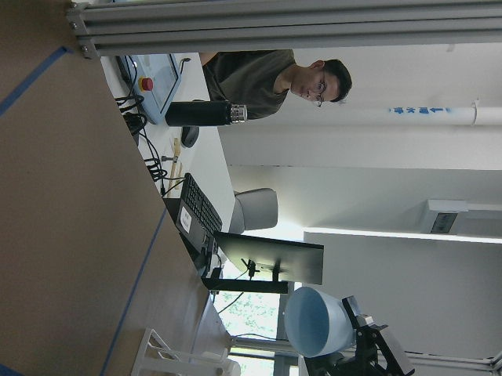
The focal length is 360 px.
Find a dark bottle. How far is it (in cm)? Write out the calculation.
Pixel: (198, 113)
Edge pixels: (206, 101), (206, 125)
Span in pixels = 125 - 101 = 24 px
Actual span ≈ 6.8 cm
Depth = focal length * actual span / span in pixels = 360 * 6.8 / 24 = 102.0 cm
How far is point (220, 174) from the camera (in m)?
1.60
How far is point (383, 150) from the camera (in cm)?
238.8
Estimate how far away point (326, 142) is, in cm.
249.4
